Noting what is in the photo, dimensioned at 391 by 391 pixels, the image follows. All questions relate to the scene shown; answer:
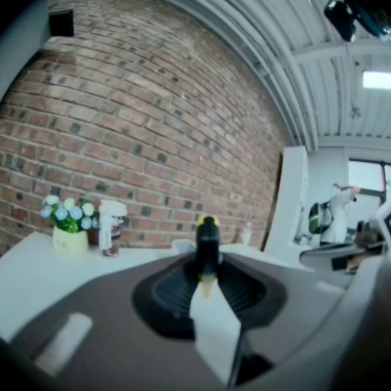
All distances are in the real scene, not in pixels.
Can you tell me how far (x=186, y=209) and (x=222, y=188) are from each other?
26.3 cm

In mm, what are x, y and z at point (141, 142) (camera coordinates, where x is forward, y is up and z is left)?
(416, 210, 219)

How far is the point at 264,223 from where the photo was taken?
1.146 m

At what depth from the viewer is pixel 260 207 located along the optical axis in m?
1.032

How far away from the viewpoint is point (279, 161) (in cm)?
124.3

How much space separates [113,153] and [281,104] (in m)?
1.996

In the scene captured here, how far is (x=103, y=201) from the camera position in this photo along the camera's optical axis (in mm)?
319

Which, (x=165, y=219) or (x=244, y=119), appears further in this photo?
(x=244, y=119)

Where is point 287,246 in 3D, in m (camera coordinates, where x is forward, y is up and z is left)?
(0.947, -0.546, -0.970)

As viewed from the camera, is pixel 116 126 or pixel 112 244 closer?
pixel 112 244

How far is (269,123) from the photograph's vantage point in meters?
0.999

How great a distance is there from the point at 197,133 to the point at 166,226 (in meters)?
0.484

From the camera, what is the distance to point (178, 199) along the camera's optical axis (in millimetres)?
540

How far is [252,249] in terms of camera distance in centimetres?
71.6

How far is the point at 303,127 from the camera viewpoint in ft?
3.941

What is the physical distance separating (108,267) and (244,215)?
0.892 meters

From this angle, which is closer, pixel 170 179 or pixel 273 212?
pixel 170 179

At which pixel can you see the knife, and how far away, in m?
[207, 243], 0.073 m
